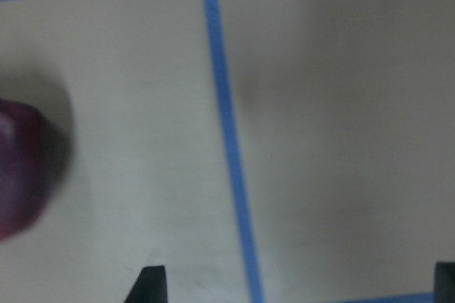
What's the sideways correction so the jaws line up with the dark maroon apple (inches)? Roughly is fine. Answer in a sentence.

It comes to 7 inches to the left.

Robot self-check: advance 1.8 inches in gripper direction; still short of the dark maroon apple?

Yes

